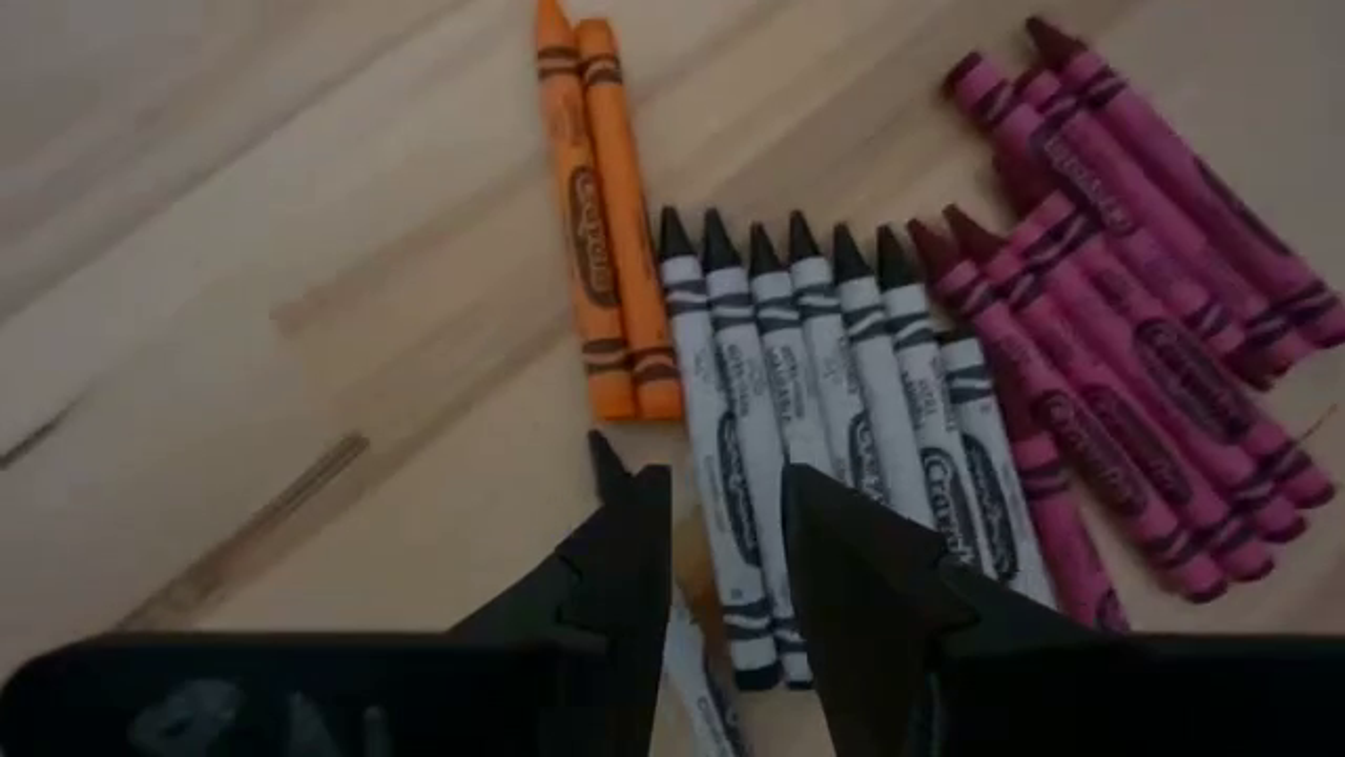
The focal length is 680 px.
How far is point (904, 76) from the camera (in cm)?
15.0
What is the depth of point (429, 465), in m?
0.131
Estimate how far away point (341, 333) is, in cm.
13.3
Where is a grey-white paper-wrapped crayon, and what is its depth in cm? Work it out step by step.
Position in the image: (711, 427)
Endpoints: (670, 208), (760, 687)
Size in pixels = √((760 − 670)² + (687 − 208)²) = 487 px
Actual size ≈ 9.3 cm
Depth = focal length × actual size ÷ size in pixels = 680 × 9.3 ÷ 487 = 13.0 cm
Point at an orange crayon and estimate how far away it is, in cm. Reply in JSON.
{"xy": [656, 377], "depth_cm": 12.9}
